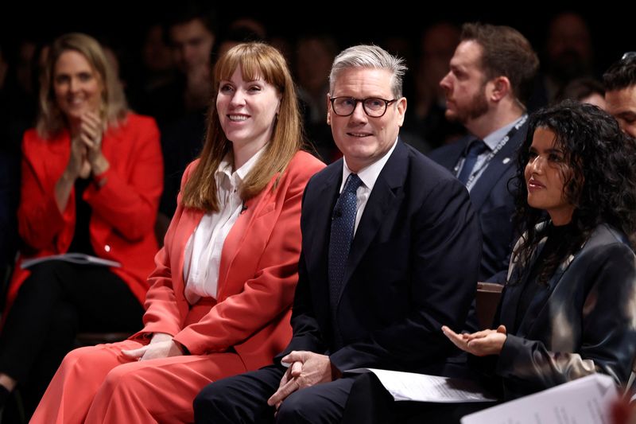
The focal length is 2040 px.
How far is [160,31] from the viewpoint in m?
13.9

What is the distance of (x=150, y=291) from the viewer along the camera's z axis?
24.9 feet

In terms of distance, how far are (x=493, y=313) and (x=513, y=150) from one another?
5.17 ft

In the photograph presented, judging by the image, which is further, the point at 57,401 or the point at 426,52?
the point at 426,52

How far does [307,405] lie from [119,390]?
0.91 metres

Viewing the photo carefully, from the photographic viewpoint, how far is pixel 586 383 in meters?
3.98

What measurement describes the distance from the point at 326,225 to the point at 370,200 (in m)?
0.28

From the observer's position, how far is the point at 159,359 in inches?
267

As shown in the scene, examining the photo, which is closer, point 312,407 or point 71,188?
point 312,407

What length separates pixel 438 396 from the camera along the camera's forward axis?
5660mm

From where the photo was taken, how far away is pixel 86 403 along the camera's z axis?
681cm

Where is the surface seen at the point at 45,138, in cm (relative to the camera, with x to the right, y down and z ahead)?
(-128, -35, 962)

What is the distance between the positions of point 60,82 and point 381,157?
131 inches

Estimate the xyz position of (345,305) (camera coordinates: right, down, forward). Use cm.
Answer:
(9, 29, 638)

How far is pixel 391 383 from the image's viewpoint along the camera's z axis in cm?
567

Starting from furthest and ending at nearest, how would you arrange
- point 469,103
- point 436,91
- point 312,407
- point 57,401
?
point 436,91 > point 469,103 > point 57,401 > point 312,407

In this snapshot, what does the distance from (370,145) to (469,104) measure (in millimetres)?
2595

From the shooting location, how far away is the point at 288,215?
285 inches

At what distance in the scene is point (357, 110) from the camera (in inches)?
256

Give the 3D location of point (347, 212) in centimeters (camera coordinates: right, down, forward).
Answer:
(9, 0, 657)

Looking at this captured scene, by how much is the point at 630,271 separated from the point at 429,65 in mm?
7604

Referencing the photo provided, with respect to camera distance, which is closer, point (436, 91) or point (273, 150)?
point (273, 150)

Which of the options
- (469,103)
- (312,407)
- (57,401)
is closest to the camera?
(312,407)
